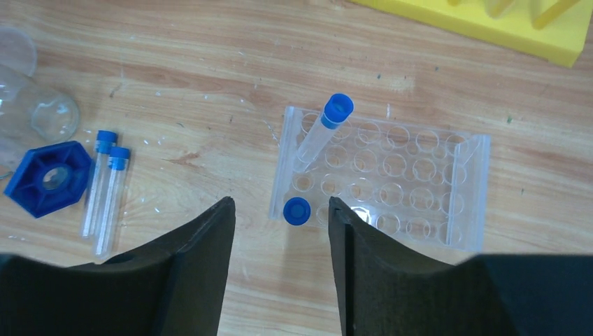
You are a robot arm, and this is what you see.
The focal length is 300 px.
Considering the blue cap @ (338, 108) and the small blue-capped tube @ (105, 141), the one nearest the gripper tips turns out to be the blue cap.
